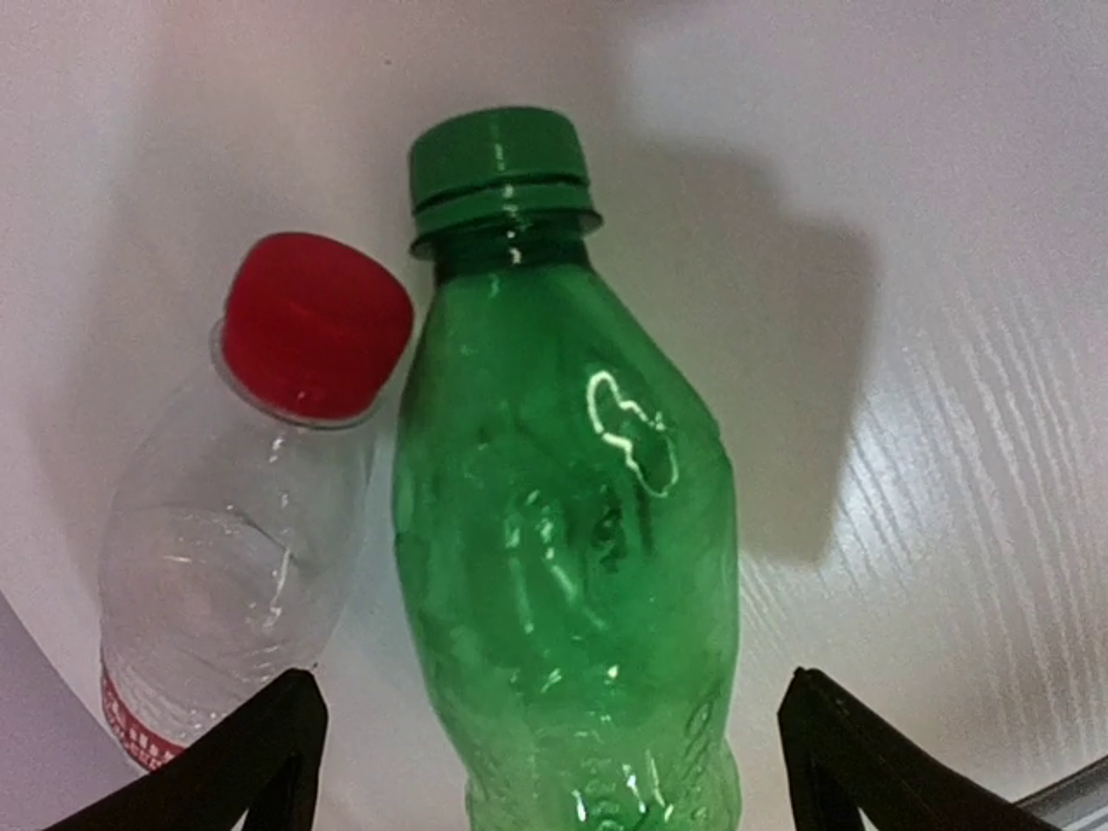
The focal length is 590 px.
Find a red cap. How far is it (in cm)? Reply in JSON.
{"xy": [317, 319], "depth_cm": 8.2}
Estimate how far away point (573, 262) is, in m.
0.091
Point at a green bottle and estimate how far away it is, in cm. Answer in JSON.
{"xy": [563, 502], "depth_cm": 8.2}
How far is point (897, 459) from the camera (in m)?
0.107
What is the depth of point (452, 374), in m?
0.087
